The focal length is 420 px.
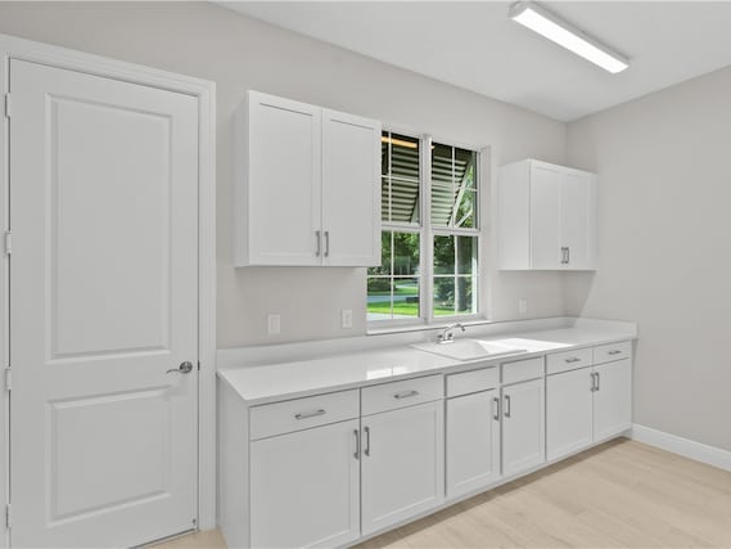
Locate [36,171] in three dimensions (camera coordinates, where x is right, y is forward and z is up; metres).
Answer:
(-1.48, 1.84, 0.46)

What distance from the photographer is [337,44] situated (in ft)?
8.99

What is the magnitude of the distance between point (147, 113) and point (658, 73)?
141 inches

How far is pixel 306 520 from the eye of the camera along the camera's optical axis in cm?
191

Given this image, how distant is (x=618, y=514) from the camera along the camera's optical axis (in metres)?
2.47

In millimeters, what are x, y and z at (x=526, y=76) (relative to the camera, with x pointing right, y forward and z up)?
(1218, 3226, 1507)

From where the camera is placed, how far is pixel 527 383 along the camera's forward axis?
9.24 feet

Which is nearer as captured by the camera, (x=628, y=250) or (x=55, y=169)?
(x=55, y=169)

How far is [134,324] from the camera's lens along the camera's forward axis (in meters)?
2.06

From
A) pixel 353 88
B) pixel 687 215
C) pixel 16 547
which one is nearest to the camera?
pixel 16 547

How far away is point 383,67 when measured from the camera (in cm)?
298

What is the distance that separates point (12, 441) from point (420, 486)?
1963mm

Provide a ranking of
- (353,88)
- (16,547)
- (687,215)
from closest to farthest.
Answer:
(16,547) < (353,88) < (687,215)

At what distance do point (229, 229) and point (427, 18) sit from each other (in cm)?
171

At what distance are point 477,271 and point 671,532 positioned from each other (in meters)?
2.08

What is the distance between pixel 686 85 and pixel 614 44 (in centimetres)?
101

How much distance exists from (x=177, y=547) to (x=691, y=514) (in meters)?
2.87

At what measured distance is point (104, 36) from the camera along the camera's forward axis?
6.63 feet

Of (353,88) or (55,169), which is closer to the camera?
(55,169)

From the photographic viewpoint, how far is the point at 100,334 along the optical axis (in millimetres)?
1982

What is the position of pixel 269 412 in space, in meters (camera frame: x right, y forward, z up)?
(-0.43, 1.82, -0.60)

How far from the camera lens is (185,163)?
2192 mm
